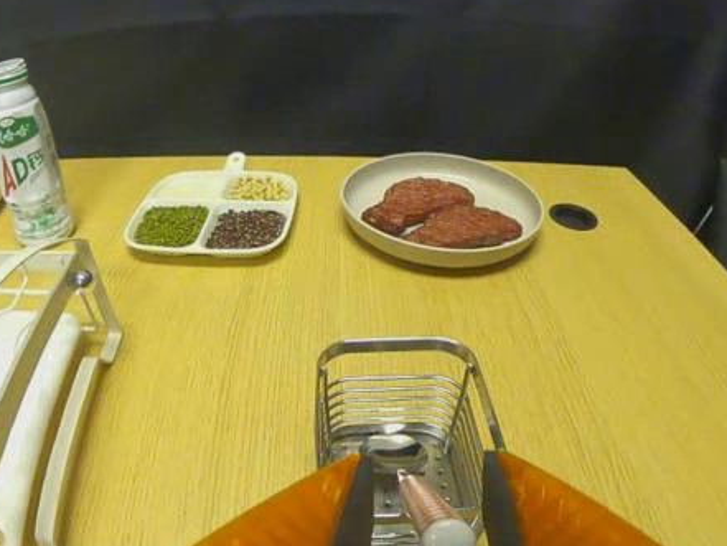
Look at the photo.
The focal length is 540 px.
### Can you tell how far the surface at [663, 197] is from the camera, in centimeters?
~82.3 cm

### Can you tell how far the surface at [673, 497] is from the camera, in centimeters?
~24.6 cm

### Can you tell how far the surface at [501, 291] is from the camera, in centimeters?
~41.3 cm

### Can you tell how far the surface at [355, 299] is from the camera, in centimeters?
~39.9 cm

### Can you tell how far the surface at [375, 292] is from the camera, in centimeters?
~40.8 cm

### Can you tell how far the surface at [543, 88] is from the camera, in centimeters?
~72.1 cm

